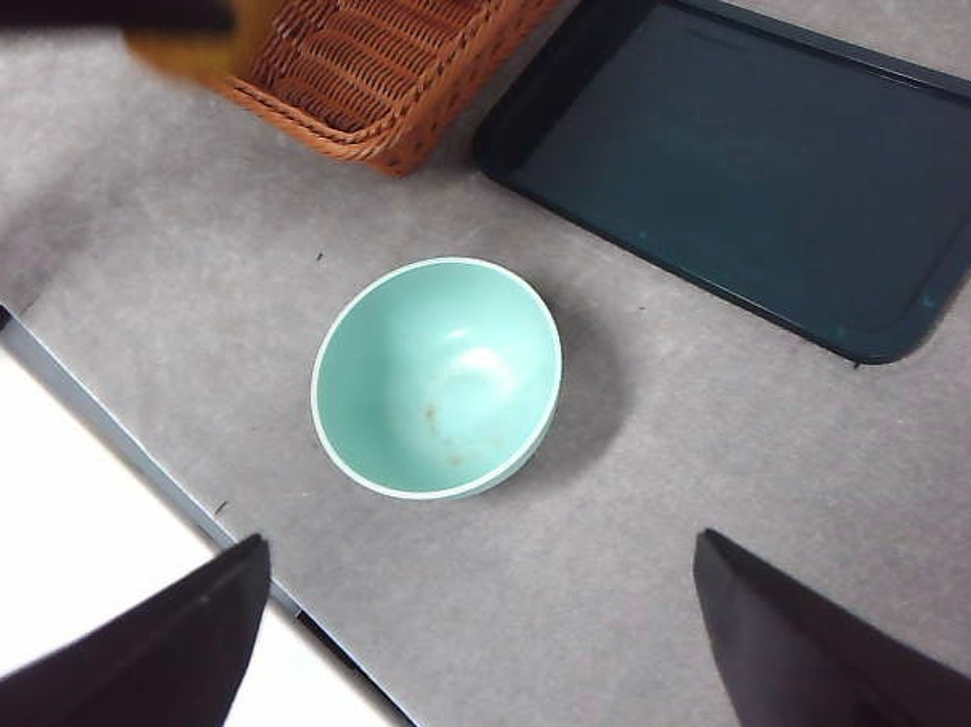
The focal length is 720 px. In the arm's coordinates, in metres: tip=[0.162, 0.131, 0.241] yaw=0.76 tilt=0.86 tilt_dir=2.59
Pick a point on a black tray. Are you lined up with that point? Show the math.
Black tray: at (758, 160)
Where the gripper would land if it went straight down: (626, 665)
Gap right in the image ≈ 0.091 m
Gap up in the image ≈ 0.249 m
Image right, in the arm's axes = (cos(yaw), sin(yaw)) = (cos(0.76), sin(0.76)) = (0.725, 0.689)
Image up, in the arm's axes = (-sin(yaw), cos(yaw)) = (-0.689, 0.725)
Move = gap right * image right + gap up * image up = 0.091 * (0.725, 0.689) + 0.249 * (-0.689, 0.725) = (-0.106, 0.243) m
New position = tip + move = (0.162, 0.131) + (-0.106, 0.243) = (0.056, 0.374) m
Length of the move = sqrt((-0.106)^2 + 0.243^2) = 0.265 m
Lined up (within 0.02 m)? 0.265 >= 0.02, so no
